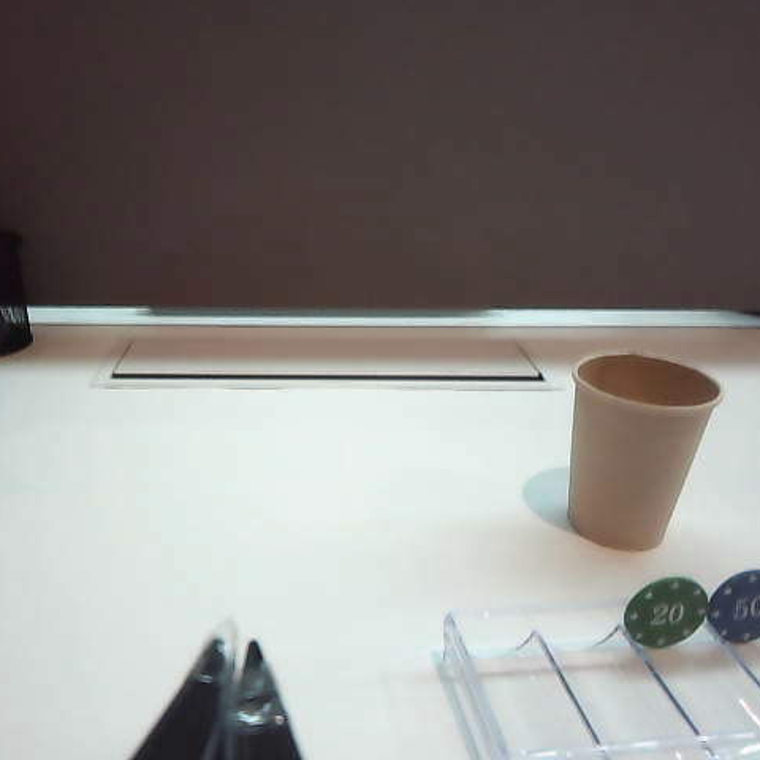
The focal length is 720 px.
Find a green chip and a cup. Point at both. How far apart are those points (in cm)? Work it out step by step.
Green chip: pixel (665, 610), depth ≈ 31.6 cm
Cup: pixel (642, 407), depth ≈ 34.9 cm
Difference across the image ≈ 8.8 cm
Depth difference = 34.9 - 31.6 = 3.3 cm
Total distance = sqrt(difference across the image^2 + depth difference^2) = sqrt(8.8^2 + 3.3^2) = 9.4 cm
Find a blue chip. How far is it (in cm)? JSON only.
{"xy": [748, 605], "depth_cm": 32.1}
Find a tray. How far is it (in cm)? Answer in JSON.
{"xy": [553, 684], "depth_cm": 30.6}
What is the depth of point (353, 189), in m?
0.66
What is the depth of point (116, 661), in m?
0.32
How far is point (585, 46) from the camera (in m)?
0.61
